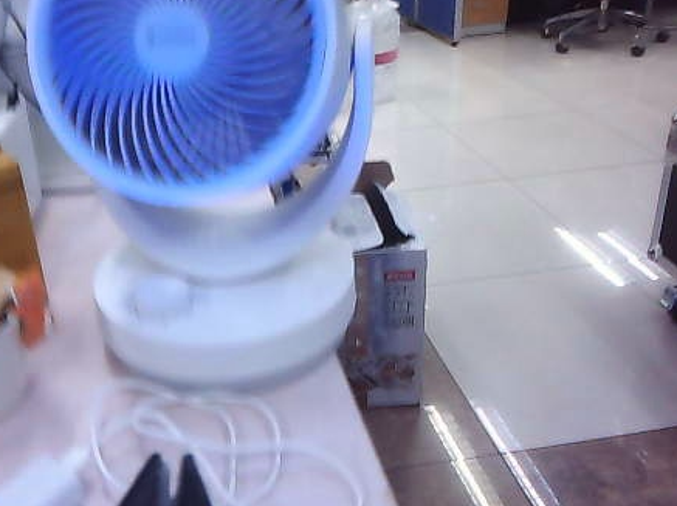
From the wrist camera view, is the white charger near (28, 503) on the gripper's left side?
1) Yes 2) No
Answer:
1
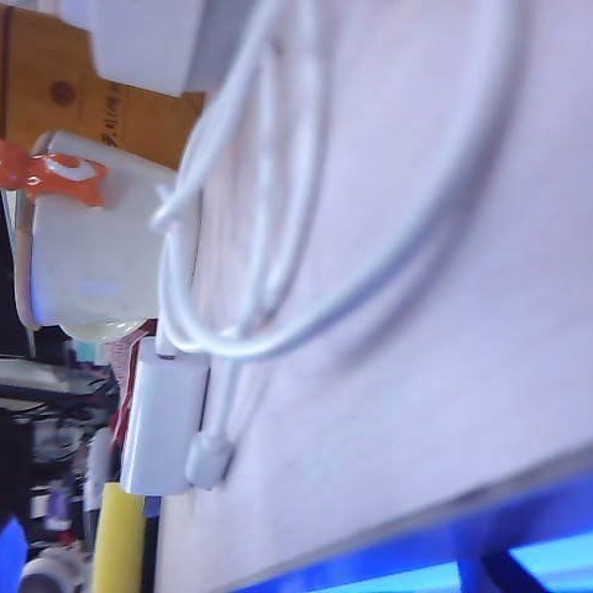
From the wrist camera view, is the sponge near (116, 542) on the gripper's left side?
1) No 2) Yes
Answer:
2
